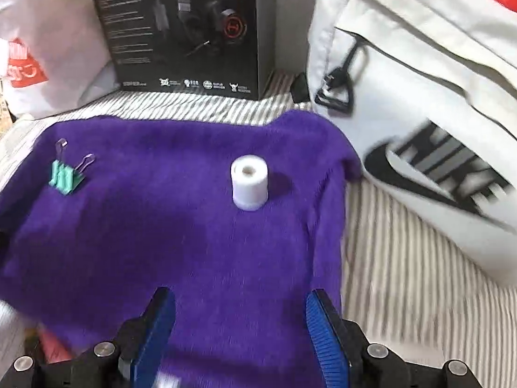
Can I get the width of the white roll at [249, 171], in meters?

About 0.027 meters across.

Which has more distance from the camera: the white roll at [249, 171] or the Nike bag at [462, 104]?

It's the white roll.

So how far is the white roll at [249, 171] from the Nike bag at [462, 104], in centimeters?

My estimate is 17.4 centimeters.

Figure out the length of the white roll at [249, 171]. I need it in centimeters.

Approximately 4.5 centimeters.

